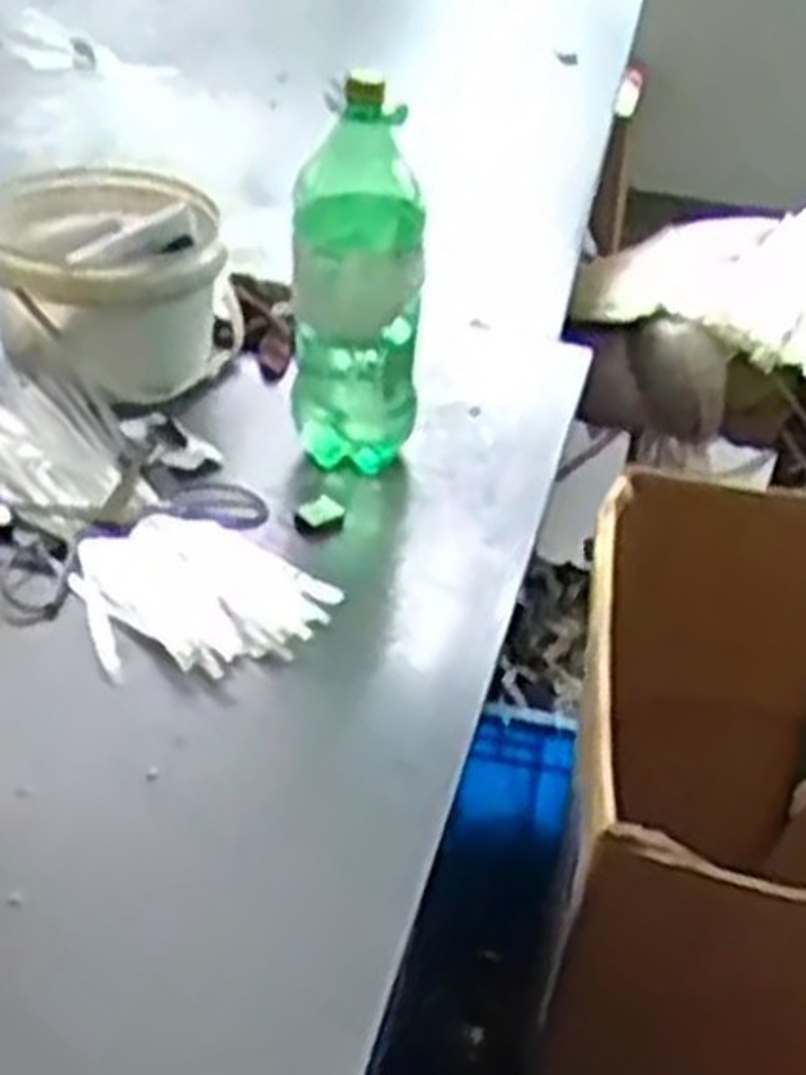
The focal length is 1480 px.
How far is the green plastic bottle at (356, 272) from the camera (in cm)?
119.3
